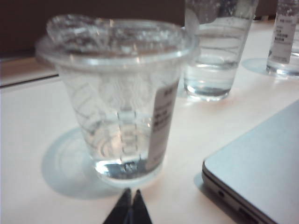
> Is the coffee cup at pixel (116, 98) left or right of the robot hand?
left
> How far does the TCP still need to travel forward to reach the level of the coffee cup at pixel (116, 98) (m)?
0.044
